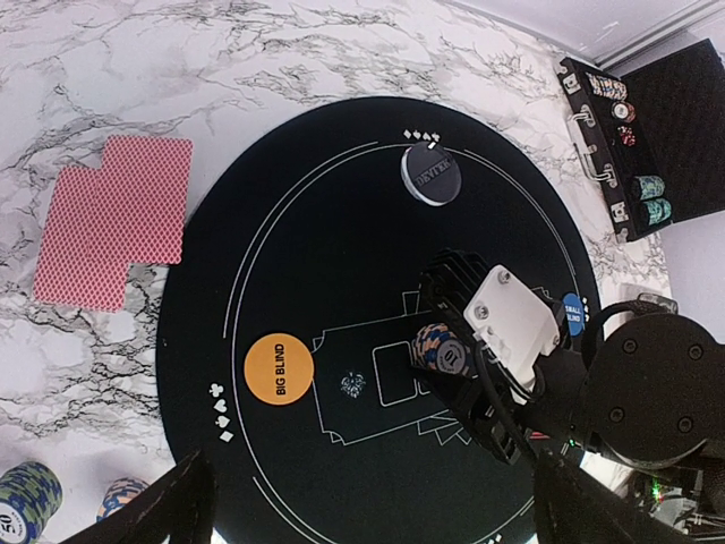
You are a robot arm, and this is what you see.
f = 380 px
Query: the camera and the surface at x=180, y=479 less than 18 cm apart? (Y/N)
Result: Y
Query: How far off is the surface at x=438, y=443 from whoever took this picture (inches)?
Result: ~11.8 in
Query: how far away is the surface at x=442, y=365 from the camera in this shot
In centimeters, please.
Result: ~27.9 cm
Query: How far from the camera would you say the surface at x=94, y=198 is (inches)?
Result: ~7.8 in
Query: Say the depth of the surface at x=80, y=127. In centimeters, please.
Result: ~21.1 cm
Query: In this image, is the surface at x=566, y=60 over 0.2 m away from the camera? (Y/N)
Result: Y
